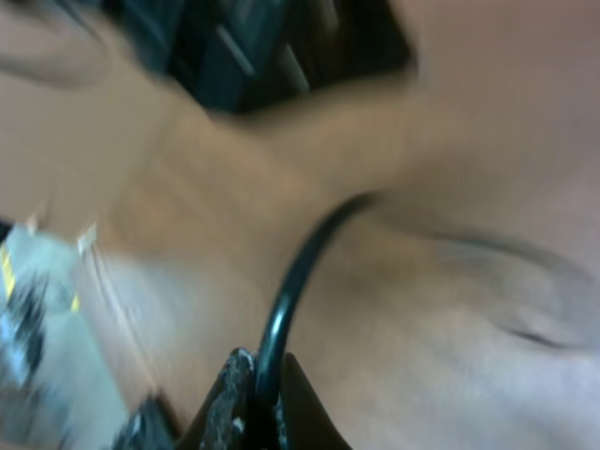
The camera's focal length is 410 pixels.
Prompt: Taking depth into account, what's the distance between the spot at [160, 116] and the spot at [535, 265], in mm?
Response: Straight line: 703 mm.

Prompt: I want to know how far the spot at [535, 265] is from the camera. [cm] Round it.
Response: Somewhere near 40 cm.

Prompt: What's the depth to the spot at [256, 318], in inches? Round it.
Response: 21 in.

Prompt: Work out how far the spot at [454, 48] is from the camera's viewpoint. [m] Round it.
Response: Its depth is about 0.55 m.

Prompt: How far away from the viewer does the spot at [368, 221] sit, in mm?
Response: About 504 mm from the camera.

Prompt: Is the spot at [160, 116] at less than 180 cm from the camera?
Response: Yep.

